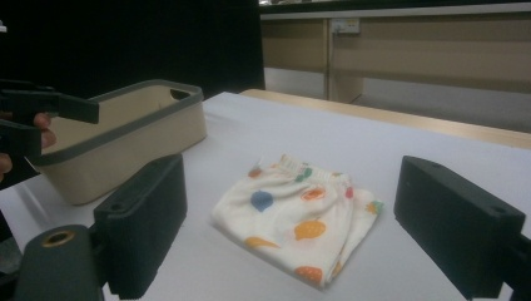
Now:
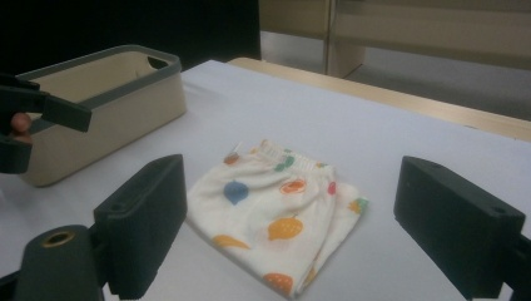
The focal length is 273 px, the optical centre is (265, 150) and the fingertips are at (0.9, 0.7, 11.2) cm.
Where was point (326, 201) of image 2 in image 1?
[345, 204]
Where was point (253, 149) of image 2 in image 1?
[274, 164]
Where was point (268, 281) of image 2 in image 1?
[299, 274]
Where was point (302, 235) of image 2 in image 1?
[326, 234]
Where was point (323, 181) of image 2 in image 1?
[341, 187]
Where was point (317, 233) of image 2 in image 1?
[339, 232]
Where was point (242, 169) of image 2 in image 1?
[265, 181]
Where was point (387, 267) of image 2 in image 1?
[406, 259]
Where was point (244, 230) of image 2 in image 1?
[273, 232]
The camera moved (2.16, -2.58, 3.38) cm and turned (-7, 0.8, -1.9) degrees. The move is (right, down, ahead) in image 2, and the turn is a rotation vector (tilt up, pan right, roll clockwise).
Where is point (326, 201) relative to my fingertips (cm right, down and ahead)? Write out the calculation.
Match in image 1: (345, 204)
Lens distortion: small
Corrected for the turn = (345, 204) rotated by (7, -0.8, 1.9) degrees = (338, 172)
Disparity in y = 172 − 201 = -29 px
Pixels from centre = 172 − 150 = 22 px
Depth = (focal length × move down − pixels from centre × move ahead) ÷ disparity = (273 × (-2.58) − 22 × 3.38) ÷ (-29) = (-704.34 − 74.36) ÷ (-29) = -778.7 ÷ (-29) = 26.9 cm
Right of the camera = (x − centre x) × depth ÷ focal length = (326 − 265) × 26.9 ÷ 273 = 6.0 cm
Down from the camera = (y − centre y) × depth ÷ focal length = (201 − 150) × 26.9 ÷ 273 = 5.0 cm
Offset = (right, down, depth) − fingertips = (6.0, 5.0, 26.9) − (0.9, 0.7, 11.2) = (5.1, 4.3, 15.7) cm
Between the fingers? no
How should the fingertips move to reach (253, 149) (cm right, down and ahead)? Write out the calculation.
Match in image 1: (274, 164)
Lens distortion: small
Corrected for the turn = (274, 164) rotated by (7, -0.8, 1.9) degrees = (270, 131)
Disparity in y = 131 − 149 = -18 px
Pixels from centre = 131 − 150 = -19 px
Depth = (focal length × move down − pixels from centre × move ahead) ÷ disparity = (273 × (-2.58) − (-19) × 3.38) ÷ (-18) = (-704.34 − (-64.22)) ÷ (-18) = -640.12 ÷ (-18) = 35.6 cm
Right of the camera = (x − centre x) × depth ÷ focal length = (253 − 265) × 35.6 ÷ 273 = -1.6 cm
Down from the camera = (y − centre y) × depth ÷ focal length = (149 − 150) × 35.6 ÷ 273 = -0.1 cm
Offset = (right, down, depth) − fingertips = (-1.6, -0.1, 35.6) − (0.9, 0.7, 11.2) = (-2.5, -0.8, 24.4) cm
Between the fingers? no
